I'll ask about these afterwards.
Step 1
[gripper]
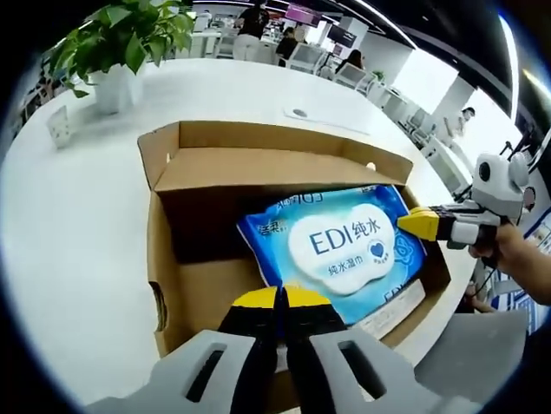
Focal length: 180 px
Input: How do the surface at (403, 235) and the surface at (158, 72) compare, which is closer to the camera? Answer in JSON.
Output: {"result": "surface at (403, 235)"}
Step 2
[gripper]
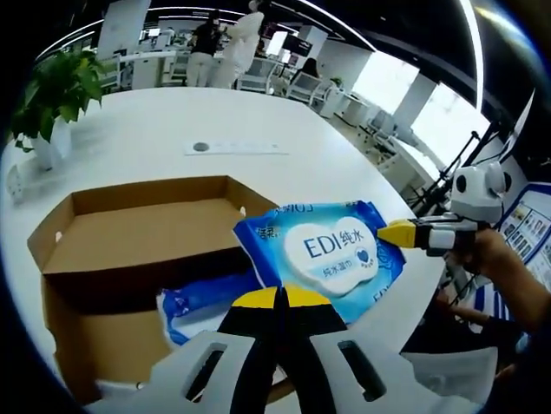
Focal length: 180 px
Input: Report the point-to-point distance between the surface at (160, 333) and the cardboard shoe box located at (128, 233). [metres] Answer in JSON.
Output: {"result_m": 0.127}
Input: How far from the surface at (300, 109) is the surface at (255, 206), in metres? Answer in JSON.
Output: {"result_m": 0.860}
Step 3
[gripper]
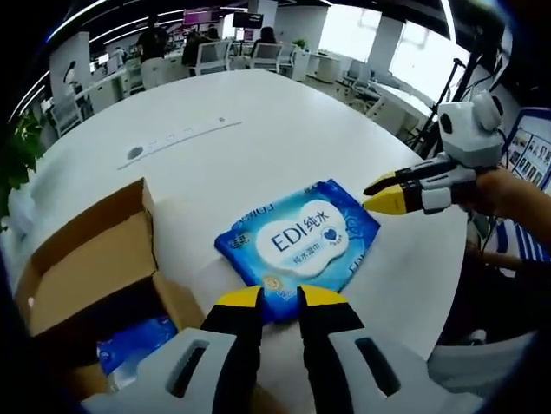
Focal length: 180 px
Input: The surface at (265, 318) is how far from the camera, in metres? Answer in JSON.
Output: {"result_m": 0.133}
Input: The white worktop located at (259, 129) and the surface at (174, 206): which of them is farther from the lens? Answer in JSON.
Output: {"result": "white worktop located at (259, 129)"}
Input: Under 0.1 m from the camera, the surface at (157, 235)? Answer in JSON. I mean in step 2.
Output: {"result": false}
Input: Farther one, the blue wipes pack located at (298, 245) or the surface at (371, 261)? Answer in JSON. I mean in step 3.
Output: {"result": "surface at (371, 261)"}
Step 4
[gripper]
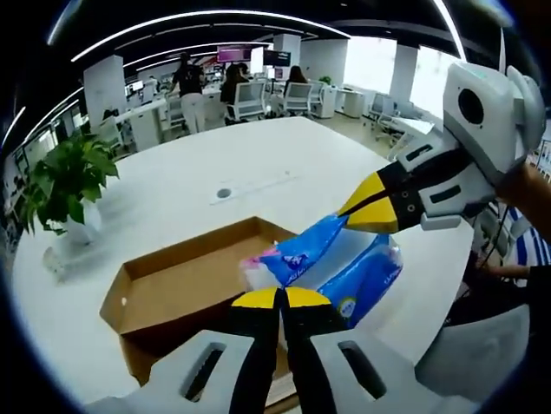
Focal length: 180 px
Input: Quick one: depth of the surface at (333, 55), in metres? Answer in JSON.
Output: {"result_m": 4.141}
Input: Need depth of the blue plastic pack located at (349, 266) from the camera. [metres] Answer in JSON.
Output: {"result_m": 0.129}
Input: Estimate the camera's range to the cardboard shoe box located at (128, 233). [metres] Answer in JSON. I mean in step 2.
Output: {"result_m": 0.167}
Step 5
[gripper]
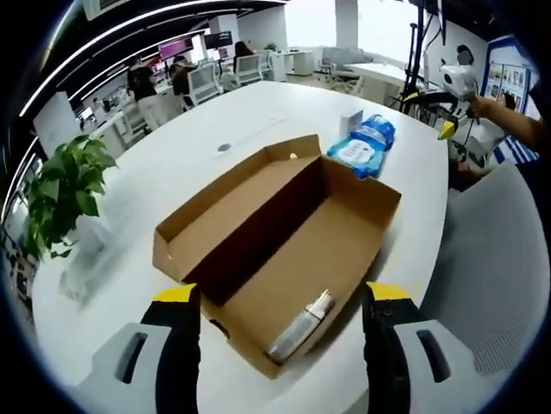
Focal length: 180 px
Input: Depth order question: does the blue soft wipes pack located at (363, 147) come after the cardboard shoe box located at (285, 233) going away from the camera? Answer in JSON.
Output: {"result": true}
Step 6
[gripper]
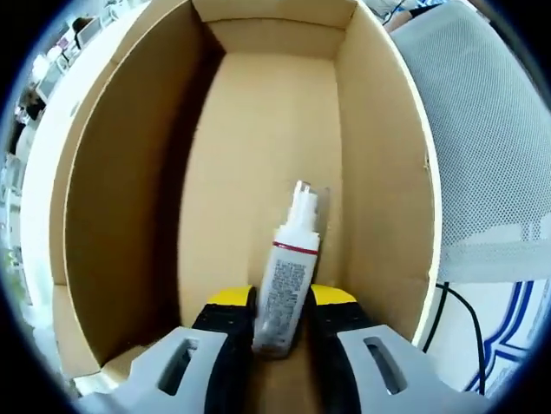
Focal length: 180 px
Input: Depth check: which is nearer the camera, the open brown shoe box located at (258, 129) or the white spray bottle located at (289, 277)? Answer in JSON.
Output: {"result": "white spray bottle"}
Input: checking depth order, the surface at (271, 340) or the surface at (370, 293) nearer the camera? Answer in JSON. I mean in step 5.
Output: {"result": "surface at (370, 293)"}
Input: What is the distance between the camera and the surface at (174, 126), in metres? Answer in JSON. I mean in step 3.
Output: {"result_m": 0.357}
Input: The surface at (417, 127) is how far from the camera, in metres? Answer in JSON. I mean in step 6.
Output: {"result_m": 0.052}
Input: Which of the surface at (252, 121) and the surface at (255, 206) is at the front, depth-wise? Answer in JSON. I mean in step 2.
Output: {"result": "surface at (255, 206)"}
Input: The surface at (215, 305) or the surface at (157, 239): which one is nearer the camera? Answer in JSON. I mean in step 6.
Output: {"result": "surface at (215, 305)"}
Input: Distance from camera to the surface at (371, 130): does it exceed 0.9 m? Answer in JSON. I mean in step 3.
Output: {"result": false}
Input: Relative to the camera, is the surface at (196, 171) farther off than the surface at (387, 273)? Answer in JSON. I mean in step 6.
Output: {"result": true}
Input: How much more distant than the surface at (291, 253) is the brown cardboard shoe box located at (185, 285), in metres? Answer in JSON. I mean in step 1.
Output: {"result_m": 0.022}
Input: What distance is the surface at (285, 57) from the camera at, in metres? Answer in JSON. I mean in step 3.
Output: {"result_m": 2.748}
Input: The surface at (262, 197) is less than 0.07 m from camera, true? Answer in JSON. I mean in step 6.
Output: {"result": false}
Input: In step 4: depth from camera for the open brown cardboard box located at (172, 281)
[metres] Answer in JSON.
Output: {"result_m": 0.255}
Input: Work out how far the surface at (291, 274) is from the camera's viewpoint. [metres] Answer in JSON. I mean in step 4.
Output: {"result_m": 0.123}
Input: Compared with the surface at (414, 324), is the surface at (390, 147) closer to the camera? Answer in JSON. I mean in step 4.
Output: {"result": false}
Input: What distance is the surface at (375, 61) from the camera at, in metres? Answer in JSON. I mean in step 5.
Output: {"result_m": 2.815}
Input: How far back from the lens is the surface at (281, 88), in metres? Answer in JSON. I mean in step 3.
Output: {"result_m": 0.590}
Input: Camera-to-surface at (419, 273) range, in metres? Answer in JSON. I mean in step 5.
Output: {"result_m": 0.228}
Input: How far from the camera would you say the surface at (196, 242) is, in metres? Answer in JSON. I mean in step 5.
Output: {"result_m": 0.245}
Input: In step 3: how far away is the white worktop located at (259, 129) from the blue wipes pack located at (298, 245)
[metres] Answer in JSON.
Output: {"result_m": 0.284}
